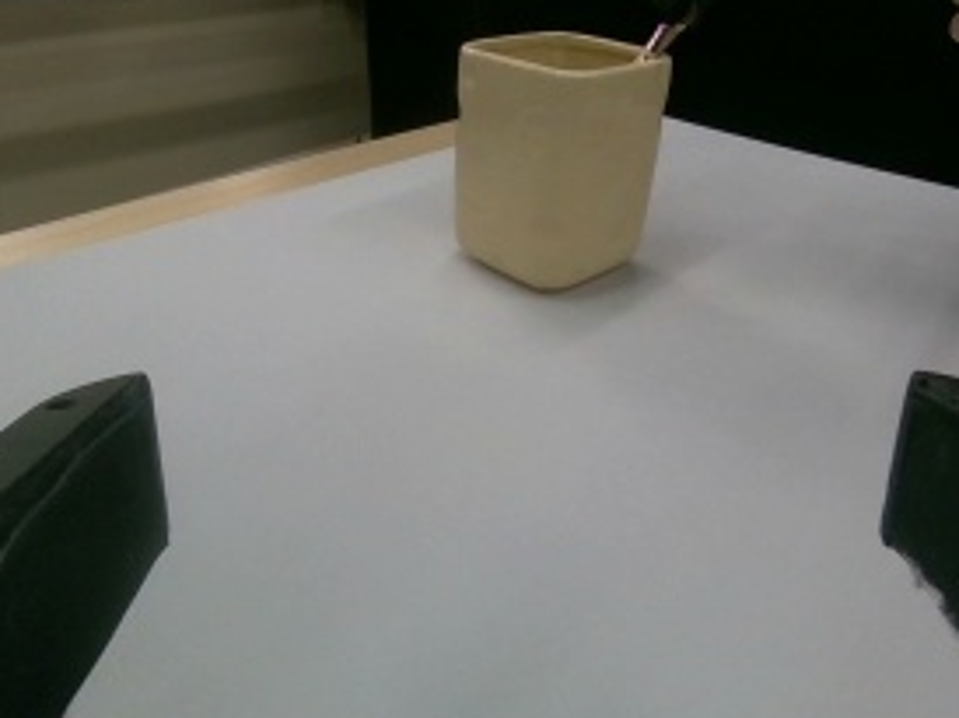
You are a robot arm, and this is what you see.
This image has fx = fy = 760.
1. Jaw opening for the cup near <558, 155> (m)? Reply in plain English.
The real width of the cup near <558, 155> is roughly 0.097m.
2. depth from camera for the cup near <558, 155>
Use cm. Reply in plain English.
The estimated depth of the cup near <558, 155> from the camera is 34.5cm.
